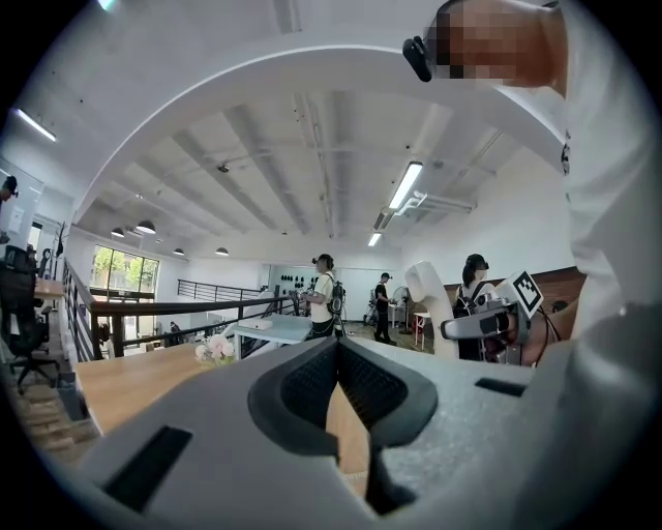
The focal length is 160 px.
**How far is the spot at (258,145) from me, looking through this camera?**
about 233.0 cm

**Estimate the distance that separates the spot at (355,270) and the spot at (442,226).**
about 335.4 cm

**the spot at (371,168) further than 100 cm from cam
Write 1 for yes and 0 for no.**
1

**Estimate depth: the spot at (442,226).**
about 345.4 cm

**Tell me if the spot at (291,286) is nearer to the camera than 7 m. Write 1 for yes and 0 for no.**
1

